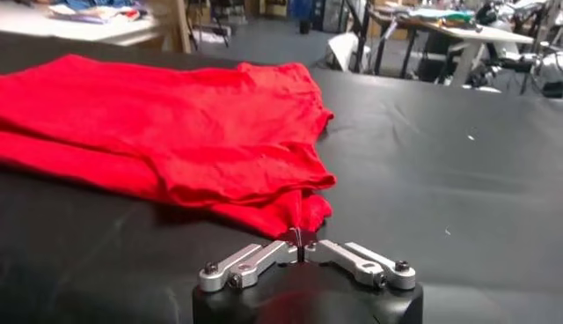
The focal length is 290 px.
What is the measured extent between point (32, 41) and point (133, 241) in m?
0.742

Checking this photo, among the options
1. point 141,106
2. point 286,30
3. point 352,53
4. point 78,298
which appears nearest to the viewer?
point 78,298

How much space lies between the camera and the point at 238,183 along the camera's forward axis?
257mm

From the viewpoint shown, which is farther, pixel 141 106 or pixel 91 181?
pixel 141 106

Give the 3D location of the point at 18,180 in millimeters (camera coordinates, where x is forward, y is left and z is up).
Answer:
(263, 244, -13)

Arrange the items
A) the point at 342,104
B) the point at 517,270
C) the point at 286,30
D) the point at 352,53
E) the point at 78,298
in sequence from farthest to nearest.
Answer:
the point at 286,30 → the point at 352,53 → the point at 342,104 → the point at 517,270 → the point at 78,298

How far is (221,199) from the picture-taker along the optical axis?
24.5 cm

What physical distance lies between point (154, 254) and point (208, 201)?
0.059 meters

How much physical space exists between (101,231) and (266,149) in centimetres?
16.0

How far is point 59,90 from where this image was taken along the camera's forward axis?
0.407 m

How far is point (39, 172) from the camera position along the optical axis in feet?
0.879

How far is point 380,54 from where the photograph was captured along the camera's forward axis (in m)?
2.040

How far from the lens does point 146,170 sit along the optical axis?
0.883 feet

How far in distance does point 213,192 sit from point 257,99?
0.226 meters

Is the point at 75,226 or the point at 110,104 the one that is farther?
the point at 110,104

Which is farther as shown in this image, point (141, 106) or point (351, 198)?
point (141, 106)

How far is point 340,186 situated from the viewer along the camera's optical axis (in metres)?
0.294

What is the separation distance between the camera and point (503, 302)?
197mm

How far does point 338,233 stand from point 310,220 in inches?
1.04

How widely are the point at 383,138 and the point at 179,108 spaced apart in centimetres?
27.3

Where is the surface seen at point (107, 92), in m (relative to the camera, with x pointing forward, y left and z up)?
(0.411, 0.252, 0.107)

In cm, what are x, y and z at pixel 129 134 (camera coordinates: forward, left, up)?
(32.1, 17.1, 3.6)

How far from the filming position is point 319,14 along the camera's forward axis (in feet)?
19.287
